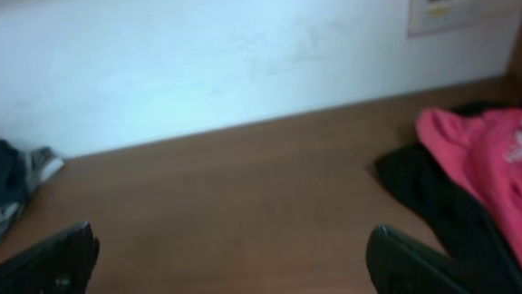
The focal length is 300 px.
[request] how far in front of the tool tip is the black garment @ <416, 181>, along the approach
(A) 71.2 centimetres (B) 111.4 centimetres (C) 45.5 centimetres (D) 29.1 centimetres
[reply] (D)
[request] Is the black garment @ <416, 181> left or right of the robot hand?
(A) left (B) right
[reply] (B)
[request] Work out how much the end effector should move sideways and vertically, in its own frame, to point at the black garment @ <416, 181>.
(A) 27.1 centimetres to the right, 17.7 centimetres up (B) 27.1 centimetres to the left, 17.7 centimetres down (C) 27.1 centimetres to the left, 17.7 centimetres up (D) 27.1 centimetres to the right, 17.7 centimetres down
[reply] (D)
